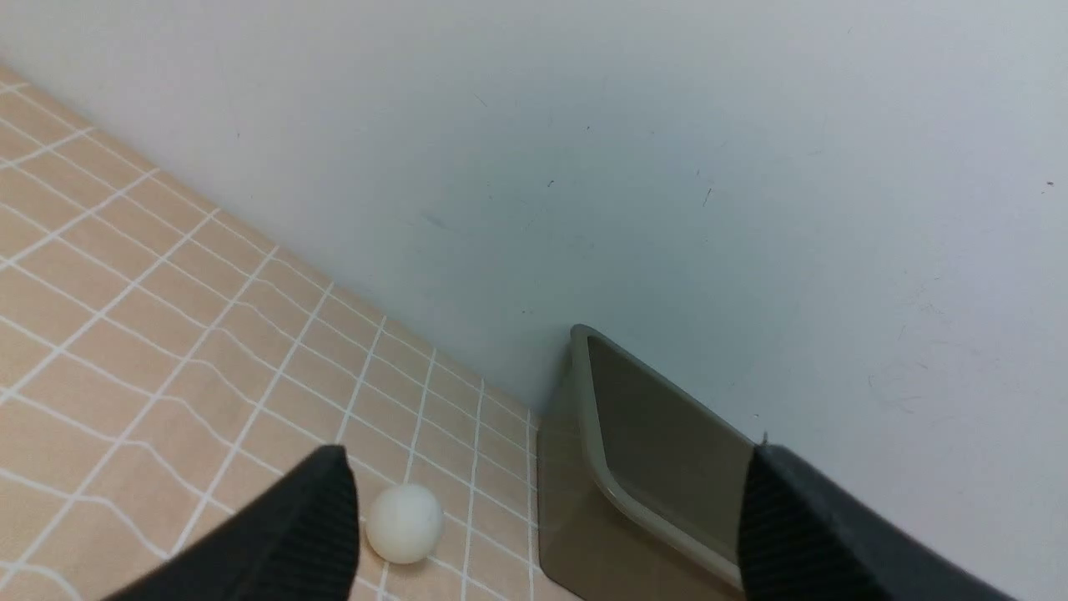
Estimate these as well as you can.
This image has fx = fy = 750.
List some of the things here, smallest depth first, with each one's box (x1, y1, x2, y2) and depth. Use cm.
white ball: [366, 484, 444, 564], 37.5 cm
gray storage bin: [537, 325, 753, 601], 65.7 cm

